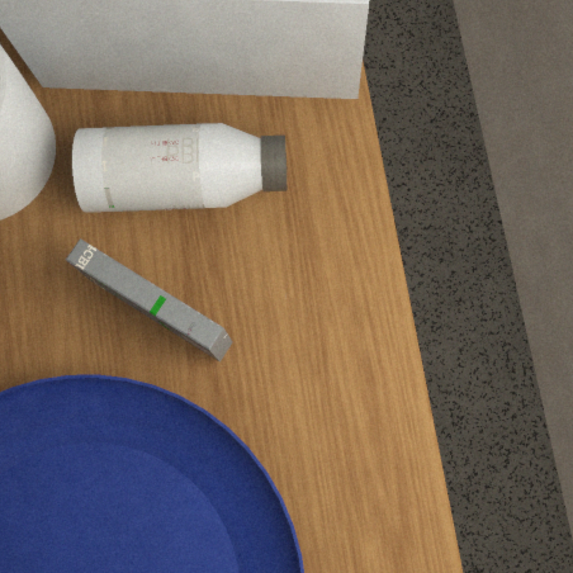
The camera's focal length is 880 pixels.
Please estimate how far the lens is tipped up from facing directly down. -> 12 deg
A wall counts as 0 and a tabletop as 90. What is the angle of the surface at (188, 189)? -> 38 deg
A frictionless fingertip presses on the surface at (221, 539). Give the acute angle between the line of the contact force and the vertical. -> 0 deg
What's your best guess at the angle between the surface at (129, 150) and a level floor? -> 6 deg
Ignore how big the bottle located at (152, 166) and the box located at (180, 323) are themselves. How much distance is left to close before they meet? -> 2.3 cm
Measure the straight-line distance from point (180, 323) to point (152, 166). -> 8.5 cm
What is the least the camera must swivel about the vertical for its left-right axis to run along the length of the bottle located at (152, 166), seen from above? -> 2 deg
